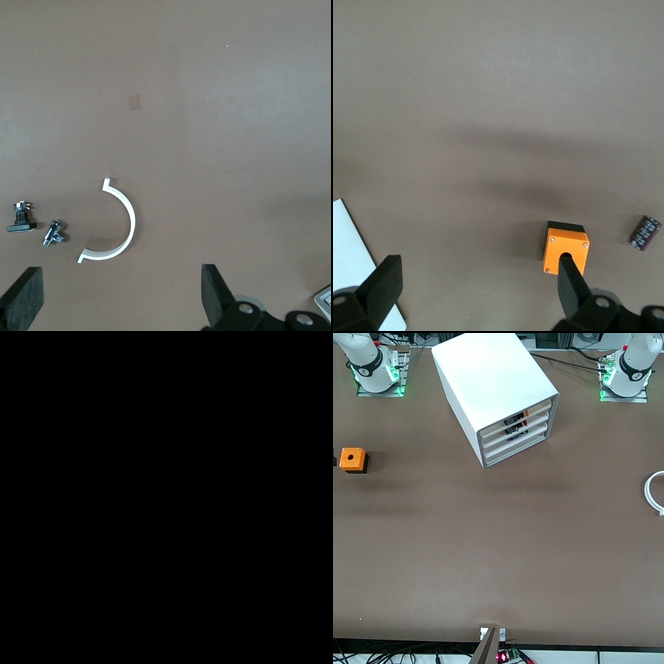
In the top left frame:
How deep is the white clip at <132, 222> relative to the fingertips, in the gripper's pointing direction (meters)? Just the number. 0.399
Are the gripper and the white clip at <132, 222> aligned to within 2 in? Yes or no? No
